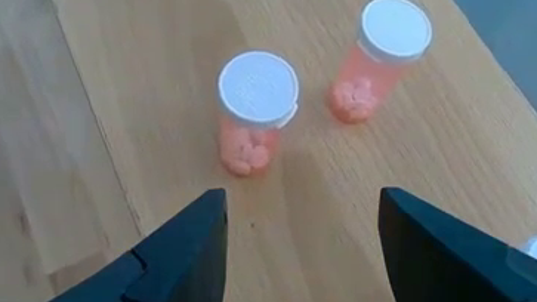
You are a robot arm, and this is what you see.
(1) To bring the bottle at (395, 34) to the white cap at (258, 85), should the robot move it toward the left or the right side of the image? Format: JSON
Solution: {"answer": "left"}
(2) With the white cap at (258, 85) as the fixed target, is the bottle at (395, 34) moved down or up in the image? Format: JSON
Solution: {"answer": "down"}
(3) Is the white cap at (258, 85) narrow enough for the robot's fingers, which open to 1.1 centimetres? Format: JSON
Solution: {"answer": false}
